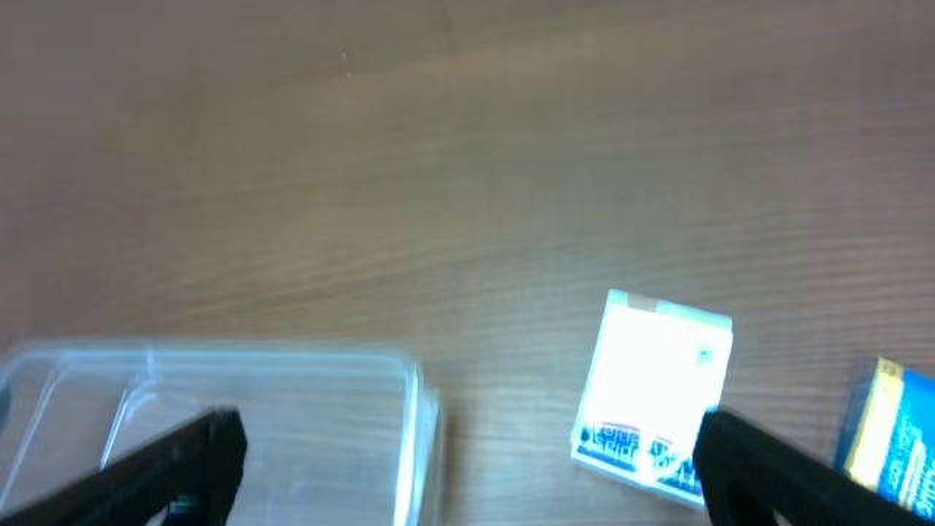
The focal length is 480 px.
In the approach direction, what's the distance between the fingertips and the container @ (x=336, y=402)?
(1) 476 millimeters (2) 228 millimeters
(2) 228 millimeters

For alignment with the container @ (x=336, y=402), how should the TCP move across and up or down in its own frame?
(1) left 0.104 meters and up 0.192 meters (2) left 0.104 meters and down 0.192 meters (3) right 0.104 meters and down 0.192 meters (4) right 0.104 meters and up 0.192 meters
(2) left 0.104 meters and down 0.192 meters

